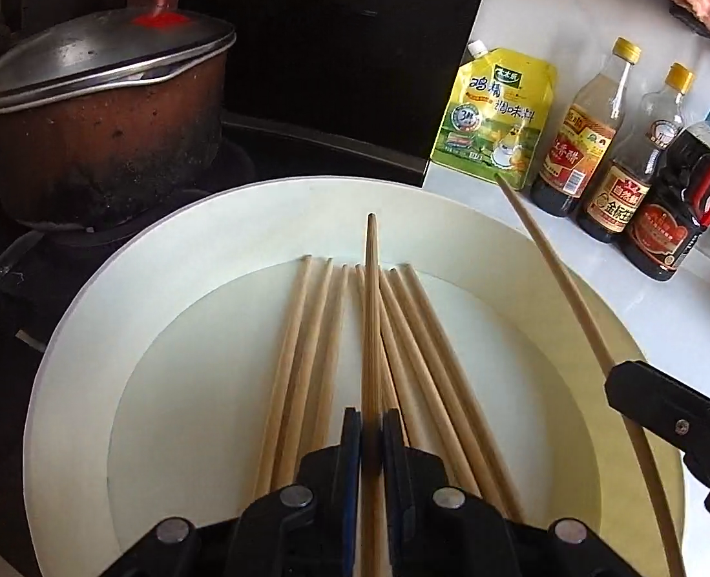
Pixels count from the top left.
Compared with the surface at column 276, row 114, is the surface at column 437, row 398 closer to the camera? yes
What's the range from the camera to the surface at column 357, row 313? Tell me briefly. 9.2 in or so.
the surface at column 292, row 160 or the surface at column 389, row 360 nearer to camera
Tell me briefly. The closer one is the surface at column 389, row 360.
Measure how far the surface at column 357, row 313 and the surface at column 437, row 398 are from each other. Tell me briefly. 2.7 in
